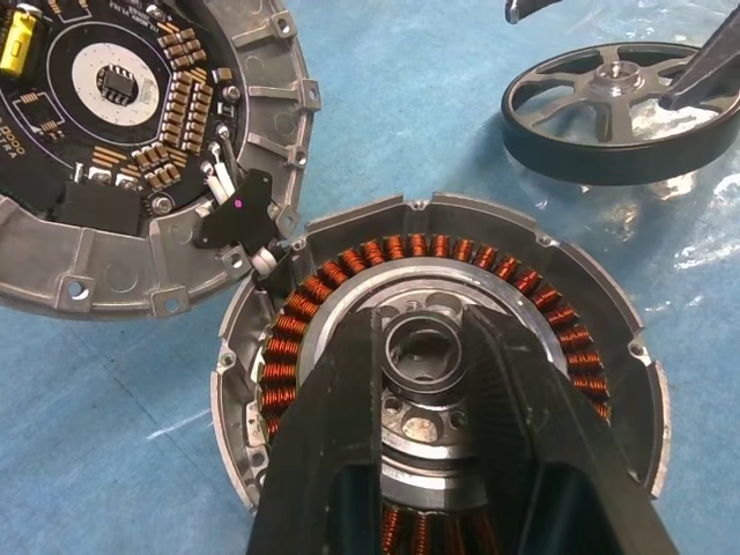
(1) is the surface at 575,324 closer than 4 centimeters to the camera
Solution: No
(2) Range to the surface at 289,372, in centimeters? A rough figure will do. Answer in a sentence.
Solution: The camera is separated from the surface at 289,372 by 10 centimeters.
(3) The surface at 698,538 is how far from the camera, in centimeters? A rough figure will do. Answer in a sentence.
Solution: Measured from the camera, the surface at 698,538 is 11 centimeters away.
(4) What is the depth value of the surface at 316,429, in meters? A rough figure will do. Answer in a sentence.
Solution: In camera coordinates, the surface at 316,429 has a depth of 0.06 meters.
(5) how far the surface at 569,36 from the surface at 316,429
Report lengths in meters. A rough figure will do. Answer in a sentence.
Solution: The distance separating the surface at 569,36 and the surface at 316,429 is roughly 0.28 meters.
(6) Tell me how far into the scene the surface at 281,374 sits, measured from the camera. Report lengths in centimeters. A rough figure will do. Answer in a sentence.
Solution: The surface at 281,374 lies at roughly 10 centimeters from the camera.
